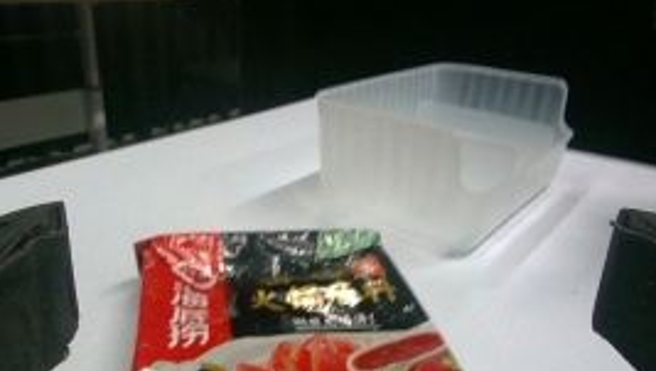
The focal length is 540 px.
Where in the image can you see the box?
Answer:
<445, 146>
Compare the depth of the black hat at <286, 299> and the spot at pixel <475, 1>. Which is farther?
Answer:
not in this picture
